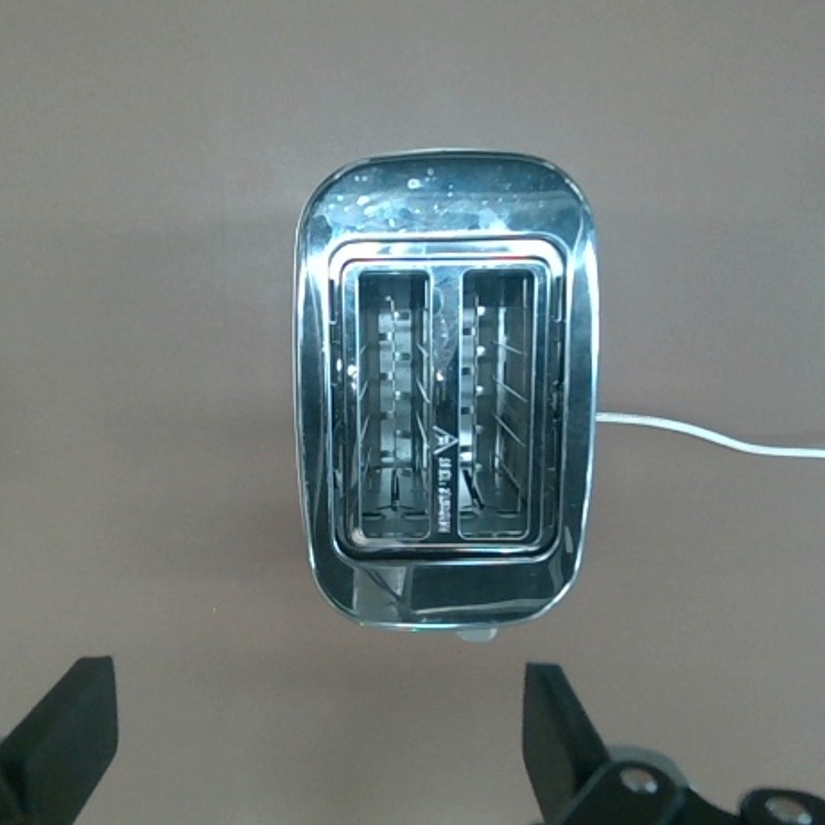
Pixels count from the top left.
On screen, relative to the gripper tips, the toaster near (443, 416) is higher.
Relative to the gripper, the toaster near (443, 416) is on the right.
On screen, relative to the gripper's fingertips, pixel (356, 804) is lower.
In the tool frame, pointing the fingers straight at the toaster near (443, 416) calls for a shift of 5.0 cm to the right and 4.1 cm up.
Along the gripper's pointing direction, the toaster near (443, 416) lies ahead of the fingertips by 20.5 cm.
